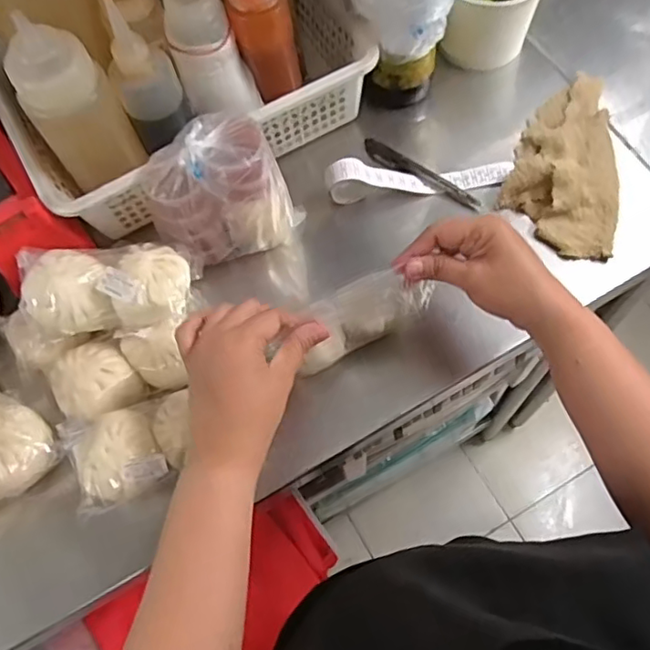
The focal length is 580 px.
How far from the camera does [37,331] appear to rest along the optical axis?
464mm

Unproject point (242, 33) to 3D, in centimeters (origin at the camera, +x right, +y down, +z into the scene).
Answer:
(-6.4, -23.1, 50.0)

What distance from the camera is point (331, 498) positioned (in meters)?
0.903

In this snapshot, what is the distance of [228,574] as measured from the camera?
33.8 cm

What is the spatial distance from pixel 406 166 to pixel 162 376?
300 millimetres

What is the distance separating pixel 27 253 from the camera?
0.487m

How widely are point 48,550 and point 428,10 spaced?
2.041 feet

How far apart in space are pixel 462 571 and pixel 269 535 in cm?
42.6

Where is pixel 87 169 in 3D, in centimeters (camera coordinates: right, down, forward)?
(-19.2, -12.4, 50.7)

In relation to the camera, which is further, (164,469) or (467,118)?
(467,118)

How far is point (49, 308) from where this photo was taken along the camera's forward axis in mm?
455

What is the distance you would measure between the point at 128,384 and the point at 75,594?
306 millimetres

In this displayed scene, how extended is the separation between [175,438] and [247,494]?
99 millimetres

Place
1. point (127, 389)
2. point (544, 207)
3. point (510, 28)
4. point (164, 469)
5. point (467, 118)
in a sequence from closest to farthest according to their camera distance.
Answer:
point (164, 469), point (127, 389), point (544, 207), point (510, 28), point (467, 118)

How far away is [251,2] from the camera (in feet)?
1.560

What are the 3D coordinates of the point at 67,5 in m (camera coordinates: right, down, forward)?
(-0.186, -0.230, 0.468)

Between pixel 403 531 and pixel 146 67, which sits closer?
pixel 146 67

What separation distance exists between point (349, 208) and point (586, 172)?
224 mm

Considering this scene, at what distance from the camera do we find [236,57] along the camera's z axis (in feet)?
1.673

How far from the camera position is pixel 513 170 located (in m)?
0.538

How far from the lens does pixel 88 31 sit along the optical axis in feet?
1.583

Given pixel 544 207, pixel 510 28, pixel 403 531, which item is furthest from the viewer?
pixel 403 531

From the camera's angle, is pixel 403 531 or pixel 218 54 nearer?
pixel 218 54
